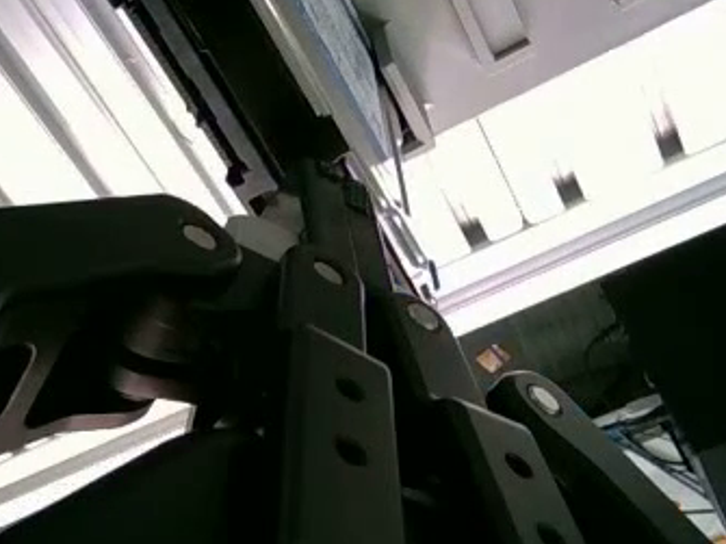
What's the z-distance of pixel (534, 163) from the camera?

Around 34 cm

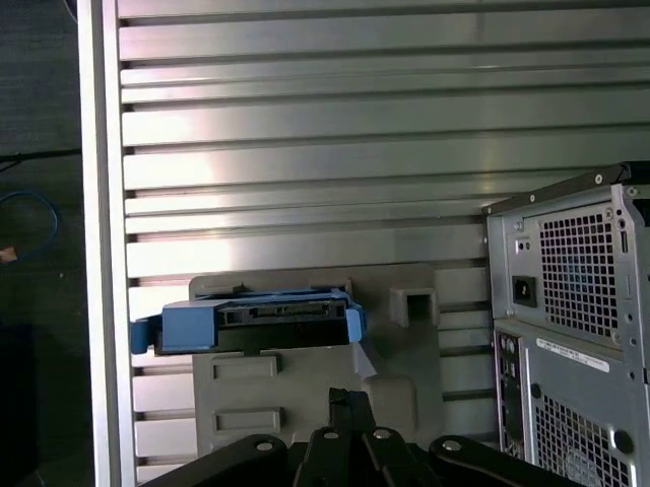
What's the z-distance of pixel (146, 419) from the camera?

Around 36 cm

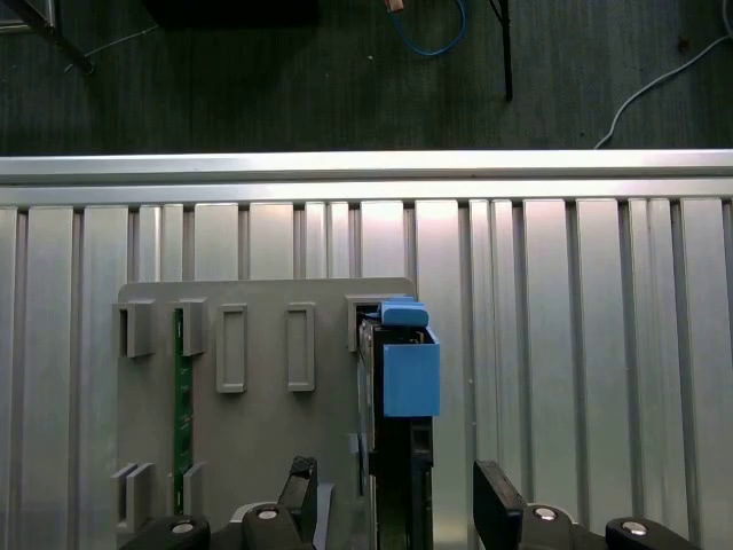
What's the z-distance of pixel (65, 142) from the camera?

Around 117 cm

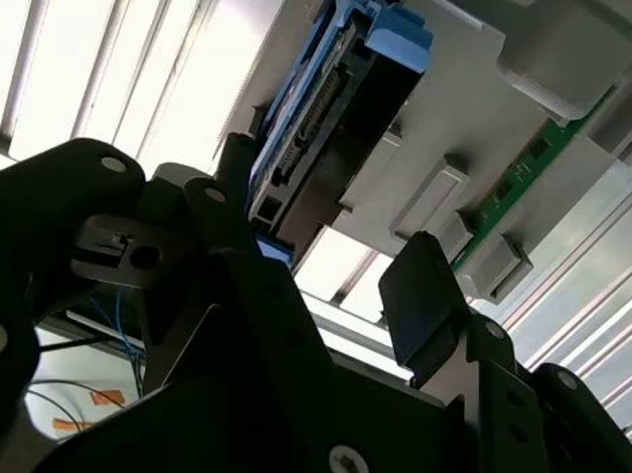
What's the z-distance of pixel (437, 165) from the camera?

Around 32 cm

